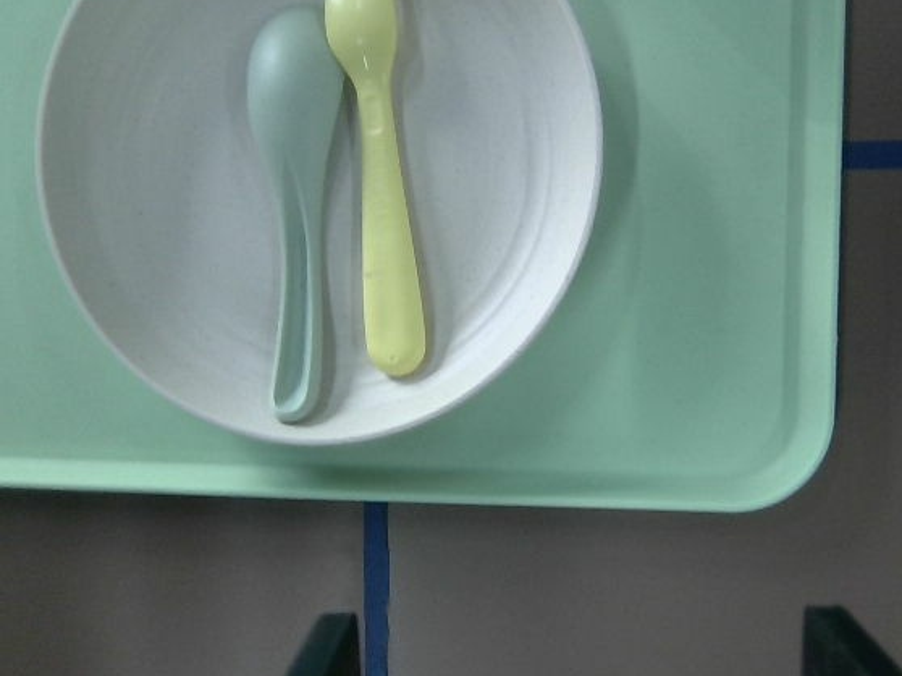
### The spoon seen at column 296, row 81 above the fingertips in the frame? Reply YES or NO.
YES

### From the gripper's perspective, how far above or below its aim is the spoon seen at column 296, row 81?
up by 0.144 meters

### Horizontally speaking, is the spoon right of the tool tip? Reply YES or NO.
NO

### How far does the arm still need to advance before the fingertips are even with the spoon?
about 0.117 meters

